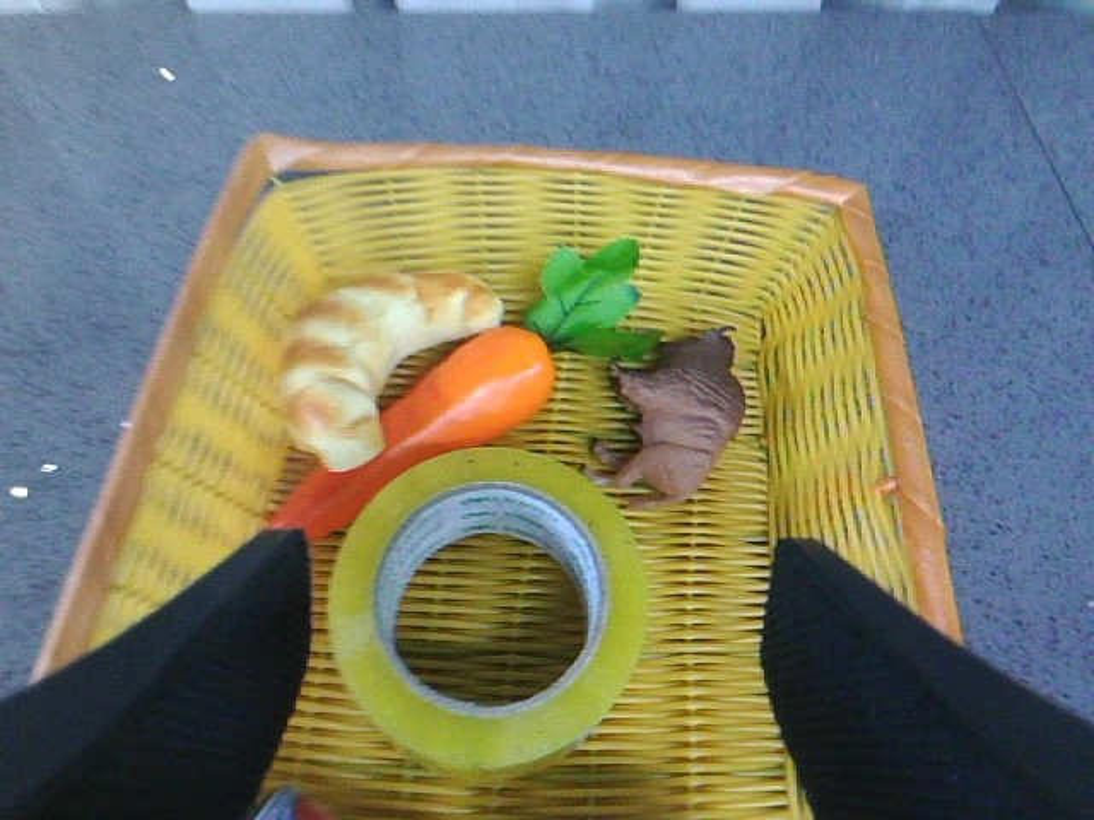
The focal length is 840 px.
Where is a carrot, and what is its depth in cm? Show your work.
Pixel: (496, 380)
Edge pixels: (274, 514), (547, 350)
Size in pixels = √((547 - 274)² + (514 - 350)²) = 318 px
Actual size ≈ 13.1 cm
Depth = focal length · actual size / size in pixels = 840 · 13.1 / 318 = 34.6 cm
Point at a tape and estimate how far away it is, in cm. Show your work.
Pixel: (518, 494)
Edge pixels: (382, 730), (595, 487)
Size in pixels = √((595 - 382)² + (730 - 487)²) = 323 px
Actual size ≈ 11.1 cm
Depth = focal length · actual size / size in pixels = 840 · 11.1 / 323 = 28.9 cm
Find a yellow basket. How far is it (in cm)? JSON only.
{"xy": [764, 251], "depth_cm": 40.2}
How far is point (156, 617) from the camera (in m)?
0.092
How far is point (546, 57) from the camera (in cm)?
52.0
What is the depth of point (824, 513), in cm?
34.0
